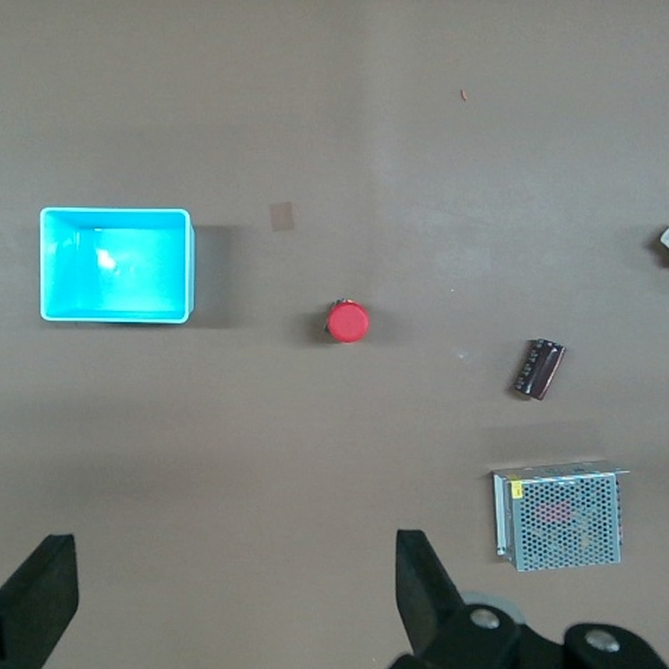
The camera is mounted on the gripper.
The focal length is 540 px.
(1) Find the gripper-frame vertical offset from the pointing axis to the red button. Round it.
Solution: About 0.05 m up.
(2) Tell me which way, left or right, the TCP should go for the red button.
Solution: Right, no doubt.
(3) how far do the fingers have to go forward to get to the red button
Round it.
Solution: The red button: 0.35 m.
